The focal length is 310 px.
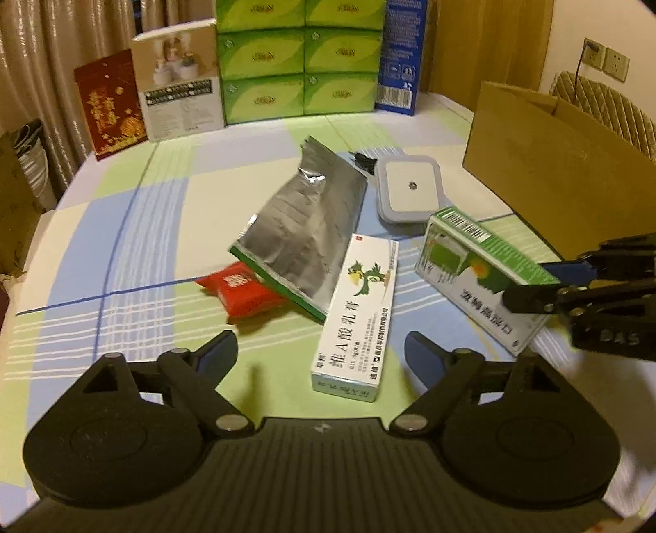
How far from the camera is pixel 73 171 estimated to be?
1.053 m

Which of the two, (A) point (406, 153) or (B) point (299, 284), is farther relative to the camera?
(A) point (406, 153)

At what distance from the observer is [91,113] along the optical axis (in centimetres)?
32.9

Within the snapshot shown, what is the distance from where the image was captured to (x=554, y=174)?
242 mm

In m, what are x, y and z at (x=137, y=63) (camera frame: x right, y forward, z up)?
(-0.275, 0.322, 0.293)

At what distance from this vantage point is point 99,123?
349mm

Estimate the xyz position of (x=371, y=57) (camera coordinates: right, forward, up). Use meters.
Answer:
(0.082, 0.428, 0.341)

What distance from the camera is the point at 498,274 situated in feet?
0.592

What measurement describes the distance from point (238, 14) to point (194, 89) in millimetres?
136

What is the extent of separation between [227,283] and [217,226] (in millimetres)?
98

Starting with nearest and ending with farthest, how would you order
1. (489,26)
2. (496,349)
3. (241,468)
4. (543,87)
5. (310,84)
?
1. (241,468)
2. (496,349)
3. (310,84)
4. (489,26)
5. (543,87)

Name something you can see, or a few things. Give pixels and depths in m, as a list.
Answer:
- red packet (240, 289): 0.202 m
- white square night light (410, 191): 0.270 m
- cardboard box (545, 176): 0.255 m
- checked tablecloth (135, 230): 0.277 m
- silver foil pouch (306, 230): 0.219 m
- white ointment box (356, 312): 0.190 m

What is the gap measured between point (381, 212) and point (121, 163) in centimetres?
38.6

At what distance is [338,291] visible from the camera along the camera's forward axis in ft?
0.664

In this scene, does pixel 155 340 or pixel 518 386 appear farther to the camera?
pixel 155 340

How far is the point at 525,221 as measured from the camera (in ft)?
1.009

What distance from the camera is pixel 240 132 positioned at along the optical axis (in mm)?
437

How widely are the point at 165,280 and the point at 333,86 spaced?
1.341 ft
